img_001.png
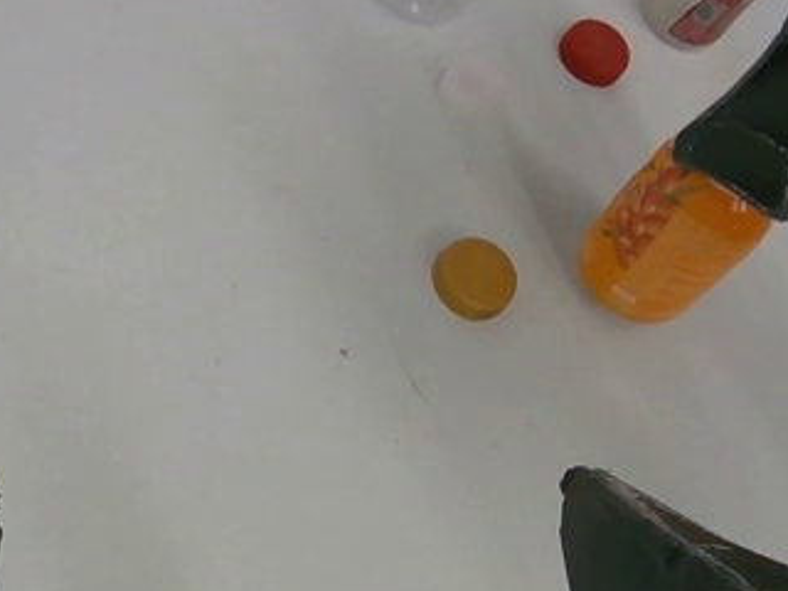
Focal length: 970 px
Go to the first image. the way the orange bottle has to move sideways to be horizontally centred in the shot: left.
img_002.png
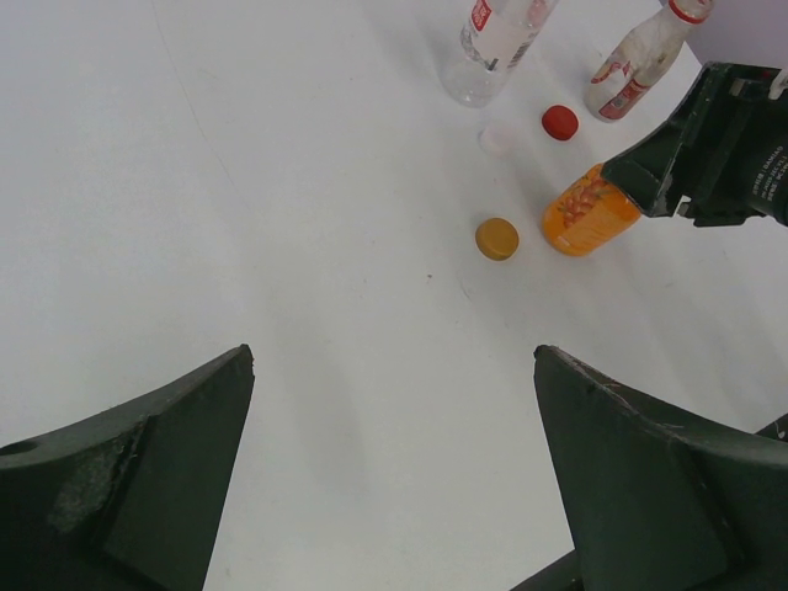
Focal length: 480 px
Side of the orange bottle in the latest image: right.
